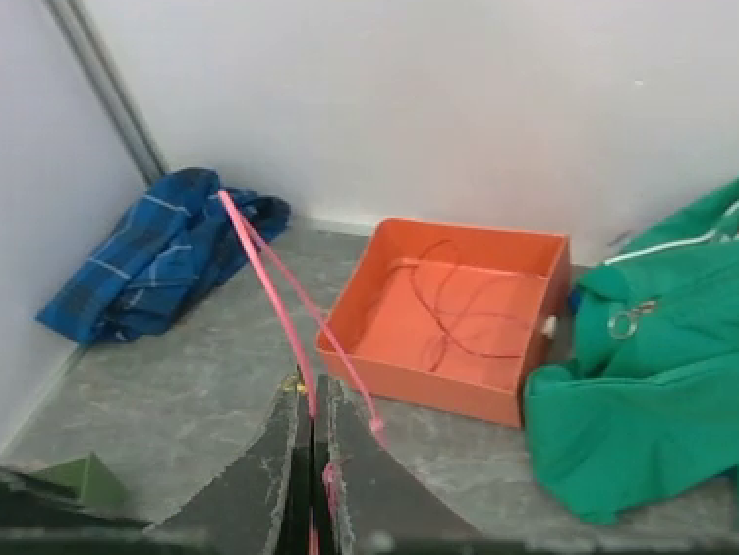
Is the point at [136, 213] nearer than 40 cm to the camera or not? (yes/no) No
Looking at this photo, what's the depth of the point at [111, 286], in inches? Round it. I'd say 33 in.
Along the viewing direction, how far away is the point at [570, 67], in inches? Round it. 26 in from the camera.
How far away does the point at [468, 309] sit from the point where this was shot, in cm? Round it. 78 cm, roughly.
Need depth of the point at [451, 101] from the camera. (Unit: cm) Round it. Roughly 75 cm.
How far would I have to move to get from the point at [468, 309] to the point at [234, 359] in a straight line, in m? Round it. Roughly 0.25 m in a straight line.
